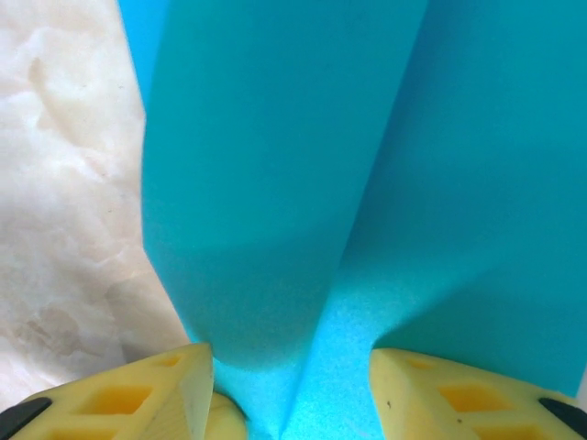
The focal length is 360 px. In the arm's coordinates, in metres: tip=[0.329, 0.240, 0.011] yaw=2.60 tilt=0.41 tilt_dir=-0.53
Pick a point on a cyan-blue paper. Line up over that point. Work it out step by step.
Cyan-blue paper: pixel (365, 167)
Where the gripper would land: (301, 351)
Gap right in the image ≈ 0.013 m
Gap up in the image ≈ 0.052 m
Image right, in the arm's axes = (cos(yaw), sin(yaw)) = (cos(2.60), sin(2.60)) = (-0.857, 0.516)
Image up, in the arm's axes = (-sin(yaw), cos(yaw)) = (-0.516, -0.857)
Move = gap right · image right + gap up · image up = 0.013 · (-0.857, 0.516) + 0.052 · (-0.516, -0.857) = (-0.038, -0.038) m
New position = tip + move = (0.329, 0.240) + (-0.038, -0.038) = (0.291, 0.202) m
Length of the move = √((-0.038)² + (-0.038)²) = 0.054 m
Lined up before moving (within 0.02 m)? 0.054 ≥ 0.02, so no
